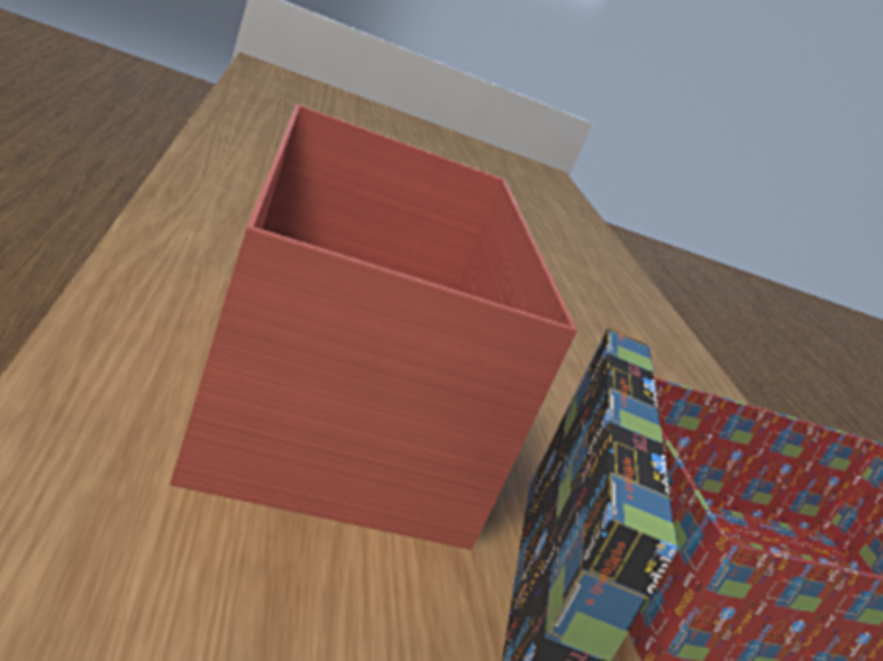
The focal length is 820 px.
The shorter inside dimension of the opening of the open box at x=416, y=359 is 197 millimetres.
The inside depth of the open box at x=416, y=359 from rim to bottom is 178 millimetres.
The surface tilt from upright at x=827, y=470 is 0°.
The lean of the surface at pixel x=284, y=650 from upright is 90°.
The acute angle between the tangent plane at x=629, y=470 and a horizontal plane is 0°.
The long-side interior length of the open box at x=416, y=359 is 317 millimetres.
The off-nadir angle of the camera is 66°.
